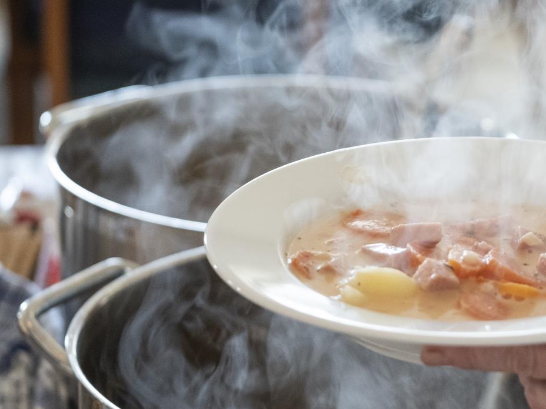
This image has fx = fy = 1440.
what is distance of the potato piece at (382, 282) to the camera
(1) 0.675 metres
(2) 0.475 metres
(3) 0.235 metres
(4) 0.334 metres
1
